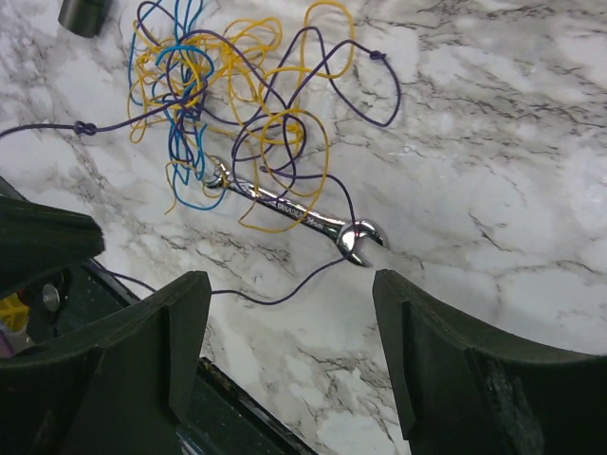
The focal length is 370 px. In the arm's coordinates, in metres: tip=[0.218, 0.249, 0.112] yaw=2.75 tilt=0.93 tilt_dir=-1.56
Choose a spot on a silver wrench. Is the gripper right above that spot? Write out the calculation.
Silver wrench: pixel (340, 231)
Going straight down, the gripper lands at: (366, 254)
Error right in the image: about -0.016 m
Error up in the image: about 0.014 m
Image right, in the arm's axes = (cos(yaw), sin(yaw)) = (cos(2.75), sin(2.75)) = (-0.924, 0.382)
Image up, in the arm's axes = (-sin(yaw), cos(yaw)) = (-0.382, -0.924)
Move = error right * image right + error up * image up = -0.016 * (-0.924, 0.382) + 0.014 * (-0.382, -0.924) = (0.009, -0.019) m
Goal = tip + move = (0.218, 0.249) + (0.009, -0.019) = (0.227, 0.230) m
Length of the move = sqrt(0.009^2 + (-0.019)^2) = 0.021 m
Lined up (within 0.02 m)? 0.021 >= 0.02, so no
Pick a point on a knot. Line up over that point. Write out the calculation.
Knot: pixel (81, 128)
Going straight down, the gripper lands at: (366, 254)
Error right in the image: about -0.280 m
Error up in the image: about 0.110 m
Image right, in the arm's axes = (cos(yaw), sin(yaw)) = (cos(2.75), sin(2.75)) = (-0.924, 0.382)
Image up, in the arm's axes = (-sin(yaw), cos(yaw)) = (-0.382, -0.924)
Move = error right * image right + error up * image up = -0.280 * (-0.924, 0.382) + 0.110 * (-0.382, -0.924) = (0.217, -0.209) m
Goal = tip + move = (0.218, 0.249) + (0.217, -0.209) = (0.435, 0.040) m
Length of the move = sqrt(0.217^2 + (-0.209)^2) = 0.301 m
Lined up before moving (within 0.02 m)? 0.301 >= 0.02, so no
